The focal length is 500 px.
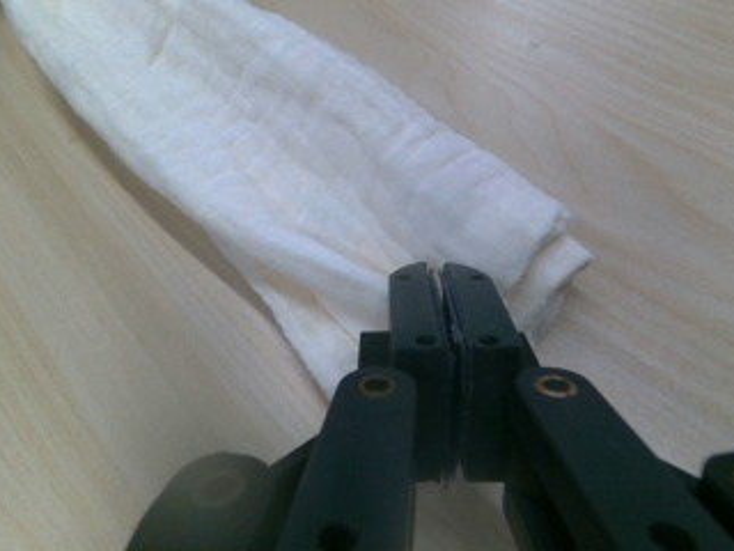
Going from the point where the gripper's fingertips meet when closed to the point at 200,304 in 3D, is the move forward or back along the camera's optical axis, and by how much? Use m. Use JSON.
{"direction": "forward", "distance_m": 0.021}

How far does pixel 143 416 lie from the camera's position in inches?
4.70

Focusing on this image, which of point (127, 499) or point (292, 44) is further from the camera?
point (292, 44)

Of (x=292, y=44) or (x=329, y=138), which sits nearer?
(x=329, y=138)

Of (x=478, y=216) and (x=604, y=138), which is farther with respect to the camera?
(x=604, y=138)

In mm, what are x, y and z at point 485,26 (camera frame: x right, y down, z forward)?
(41, -87, 172)

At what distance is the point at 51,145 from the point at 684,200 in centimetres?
19.9

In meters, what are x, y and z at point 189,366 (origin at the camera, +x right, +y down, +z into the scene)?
(-0.043, 0.022, 0.124)

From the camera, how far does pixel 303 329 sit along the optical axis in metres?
0.102

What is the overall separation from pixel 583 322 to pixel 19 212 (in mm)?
169

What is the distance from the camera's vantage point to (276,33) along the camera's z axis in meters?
0.165

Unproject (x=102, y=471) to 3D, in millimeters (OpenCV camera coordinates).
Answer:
(-59, 44, 114)

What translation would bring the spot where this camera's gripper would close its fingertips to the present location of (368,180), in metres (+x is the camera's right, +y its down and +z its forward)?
(-0.014, -0.030, 0.013)

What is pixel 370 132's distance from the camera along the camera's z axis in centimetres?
13.1

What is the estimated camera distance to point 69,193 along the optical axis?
0.162 m

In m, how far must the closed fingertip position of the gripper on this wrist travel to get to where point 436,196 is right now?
0.024

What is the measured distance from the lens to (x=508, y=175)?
110 mm

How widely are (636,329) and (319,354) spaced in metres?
0.072

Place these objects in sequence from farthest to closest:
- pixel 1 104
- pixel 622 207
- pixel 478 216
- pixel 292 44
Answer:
pixel 1 104 > pixel 292 44 > pixel 622 207 > pixel 478 216

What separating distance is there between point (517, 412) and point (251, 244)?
0.242 feet

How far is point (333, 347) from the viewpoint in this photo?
9.8 cm

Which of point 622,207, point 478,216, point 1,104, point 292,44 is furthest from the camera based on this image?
point 1,104

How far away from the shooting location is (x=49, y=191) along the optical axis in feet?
0.539

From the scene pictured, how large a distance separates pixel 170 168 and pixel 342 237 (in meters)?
0.064

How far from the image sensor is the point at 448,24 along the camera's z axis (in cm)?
17.6

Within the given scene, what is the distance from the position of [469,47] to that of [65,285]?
0.478ft

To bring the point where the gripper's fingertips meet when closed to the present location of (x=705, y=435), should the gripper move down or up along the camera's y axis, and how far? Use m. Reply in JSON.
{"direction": "down", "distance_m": 0.026}
